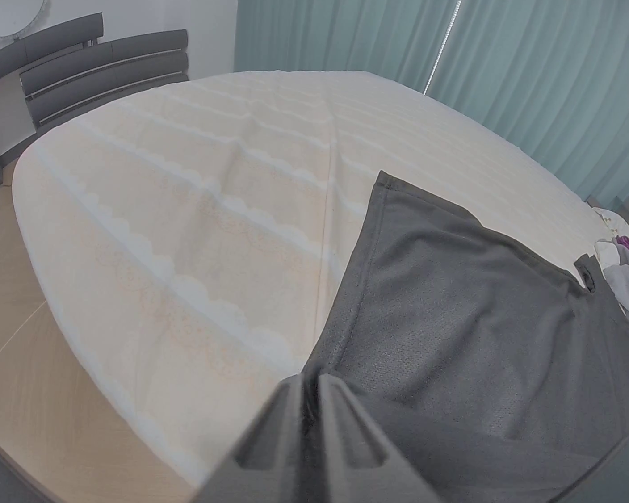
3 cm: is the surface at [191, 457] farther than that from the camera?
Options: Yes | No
Yes
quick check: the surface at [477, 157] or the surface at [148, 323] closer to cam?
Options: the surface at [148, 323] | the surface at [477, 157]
the surface at [148, 323]
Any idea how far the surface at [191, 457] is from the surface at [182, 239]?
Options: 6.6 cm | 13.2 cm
13.2 cm
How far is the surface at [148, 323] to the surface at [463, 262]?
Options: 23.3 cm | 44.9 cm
23.3 cm
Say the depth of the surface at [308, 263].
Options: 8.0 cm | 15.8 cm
15.8 cm
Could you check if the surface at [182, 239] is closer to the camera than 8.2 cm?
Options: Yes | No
No
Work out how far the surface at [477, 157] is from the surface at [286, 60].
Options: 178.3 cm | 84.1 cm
178.3 cm
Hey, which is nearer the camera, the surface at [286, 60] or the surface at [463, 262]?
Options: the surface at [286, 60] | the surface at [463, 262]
the surface at [463, 262]
